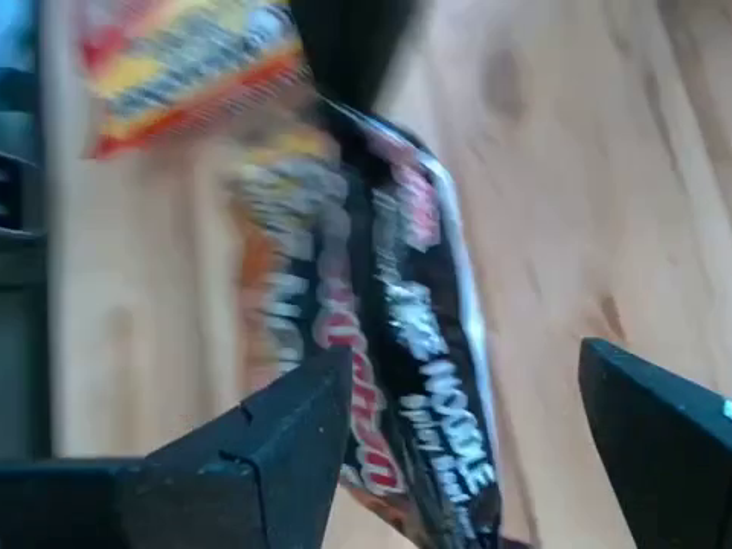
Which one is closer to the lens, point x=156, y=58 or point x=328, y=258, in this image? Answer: Point x=328, y=258
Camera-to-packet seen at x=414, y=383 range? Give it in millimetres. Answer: 113 mm
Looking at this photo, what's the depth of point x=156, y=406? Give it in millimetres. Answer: 246 mm
